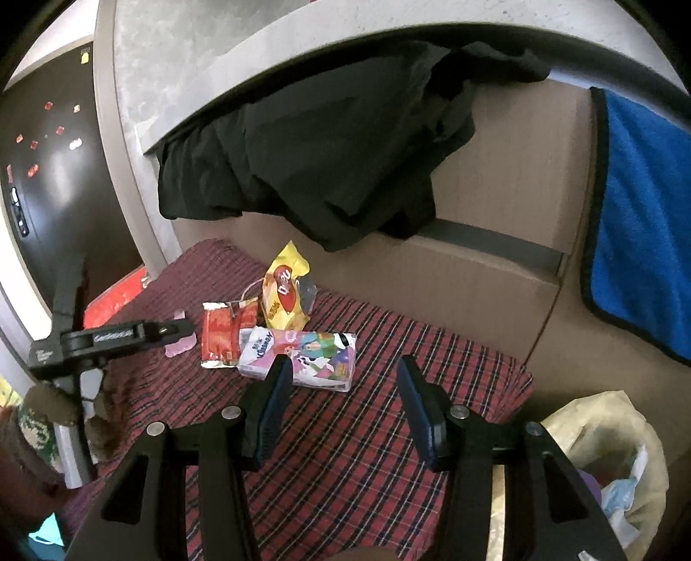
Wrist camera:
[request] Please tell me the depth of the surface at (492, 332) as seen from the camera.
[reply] Approx. 224 mm
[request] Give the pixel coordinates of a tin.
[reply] No tin in this image
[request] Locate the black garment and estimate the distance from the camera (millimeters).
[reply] (324, 172), 195 mm
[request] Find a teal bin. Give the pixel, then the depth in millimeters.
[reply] Can't see any teal bin
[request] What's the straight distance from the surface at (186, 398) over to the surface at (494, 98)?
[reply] Approx. 372 mm
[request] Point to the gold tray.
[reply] Not in frame
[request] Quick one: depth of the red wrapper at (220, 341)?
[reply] Approx. 265 mm
